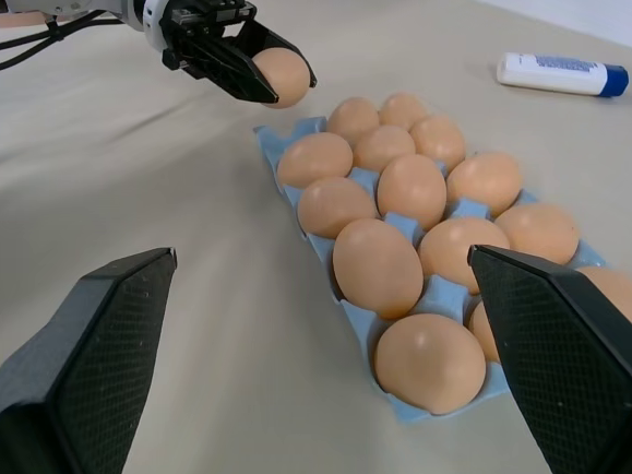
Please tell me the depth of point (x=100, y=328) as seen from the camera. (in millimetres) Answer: 65 millimetres.
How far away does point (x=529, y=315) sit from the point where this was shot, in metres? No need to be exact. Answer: 0.08 metres.
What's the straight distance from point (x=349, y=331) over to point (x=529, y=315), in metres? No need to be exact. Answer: 0.16 metres.
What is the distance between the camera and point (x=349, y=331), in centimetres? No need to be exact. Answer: 23 centimetres.
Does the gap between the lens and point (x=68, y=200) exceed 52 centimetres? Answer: No.
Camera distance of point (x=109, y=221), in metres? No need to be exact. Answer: 0.29 metres.
